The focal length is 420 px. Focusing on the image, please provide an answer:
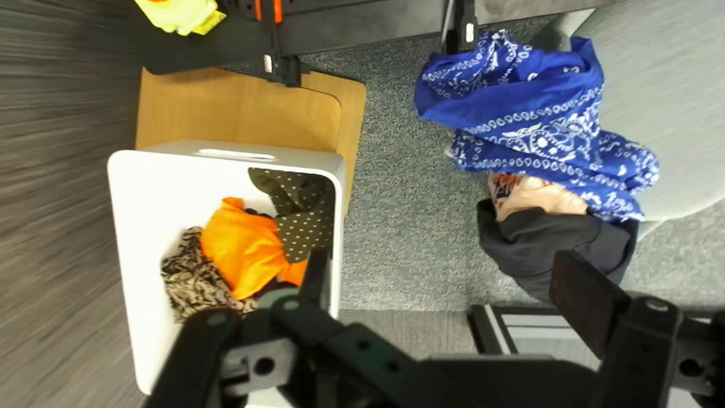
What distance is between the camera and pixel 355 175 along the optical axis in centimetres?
136.6

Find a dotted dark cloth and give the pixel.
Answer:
(303, 226)

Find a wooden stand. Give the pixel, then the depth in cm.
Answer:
[238,107], 64.2 cm

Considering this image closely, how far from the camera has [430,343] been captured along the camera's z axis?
1.542 m

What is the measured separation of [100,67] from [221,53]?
39.7cm

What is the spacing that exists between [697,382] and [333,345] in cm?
10.1

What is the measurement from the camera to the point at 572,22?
0.762m

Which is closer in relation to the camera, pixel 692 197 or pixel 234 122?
pixel 234 122

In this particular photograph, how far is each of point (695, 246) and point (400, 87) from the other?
1.100 metres

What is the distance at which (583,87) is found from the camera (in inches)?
18.85

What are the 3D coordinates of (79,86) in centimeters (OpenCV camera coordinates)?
(-49.5, -20.7, 72.2)

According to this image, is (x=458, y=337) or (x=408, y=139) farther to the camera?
(x=458, y=337)

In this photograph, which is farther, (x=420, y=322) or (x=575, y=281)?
(x=420, y=322)

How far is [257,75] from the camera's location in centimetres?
61.4

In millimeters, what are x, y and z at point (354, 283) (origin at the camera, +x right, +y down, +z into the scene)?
(-37, 276, 1494)

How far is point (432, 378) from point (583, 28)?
0.884 metres

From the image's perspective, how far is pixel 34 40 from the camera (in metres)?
0.630

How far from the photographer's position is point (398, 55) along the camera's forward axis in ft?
4.070

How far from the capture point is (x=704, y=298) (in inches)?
55.94
